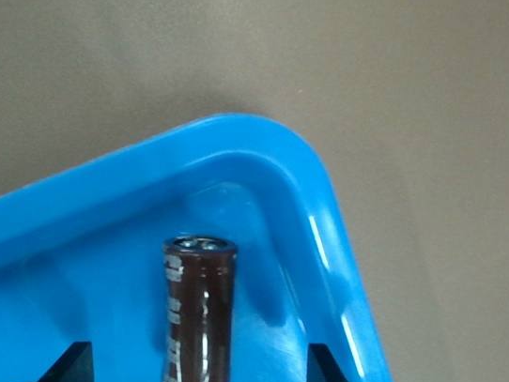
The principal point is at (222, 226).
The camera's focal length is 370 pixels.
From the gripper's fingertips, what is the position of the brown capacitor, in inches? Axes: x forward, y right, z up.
(-1.3, 0.1, 1.9)

